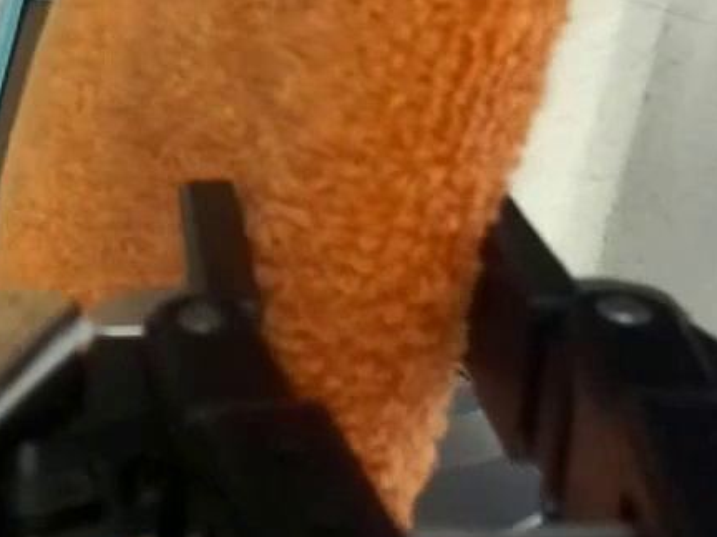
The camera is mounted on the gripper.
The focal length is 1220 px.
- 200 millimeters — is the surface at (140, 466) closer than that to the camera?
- yes
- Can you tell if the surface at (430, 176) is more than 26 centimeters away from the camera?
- no
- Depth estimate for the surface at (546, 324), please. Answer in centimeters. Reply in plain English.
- The surface at (546, 324) has a depth from the camera of 14.0 centimeters.
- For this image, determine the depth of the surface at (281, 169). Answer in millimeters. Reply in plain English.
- Looking through the camera, the surface at (281, 169) is about 155 millimeters away.
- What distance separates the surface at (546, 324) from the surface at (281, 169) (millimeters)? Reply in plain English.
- The segment joining the surface at (546, 324) and the surface at (281, 169) has a length of 38 millimeters.
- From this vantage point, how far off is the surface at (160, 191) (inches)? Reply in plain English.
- From where the picture was taken, the surface at (160, 191) is about 7.0 inches away.
